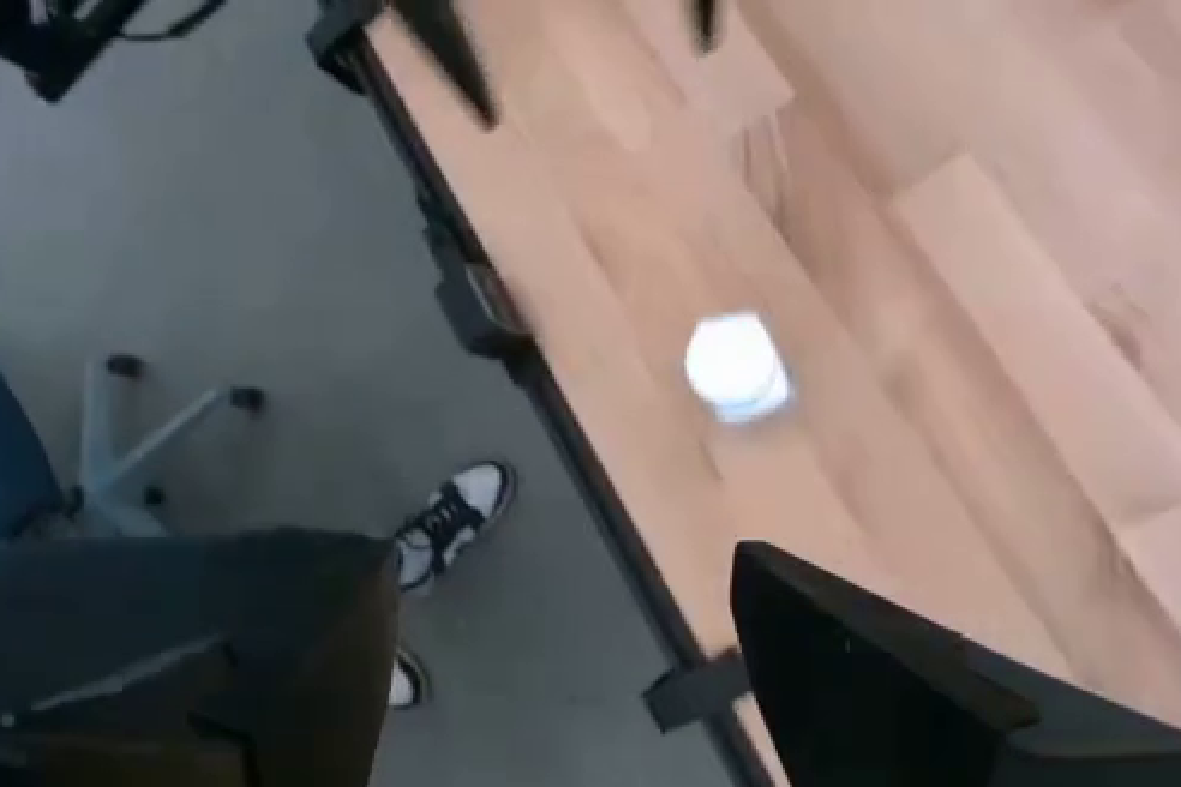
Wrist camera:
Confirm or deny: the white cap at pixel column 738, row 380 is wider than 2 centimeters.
yes

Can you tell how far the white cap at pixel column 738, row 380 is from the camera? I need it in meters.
around 0.343 meters

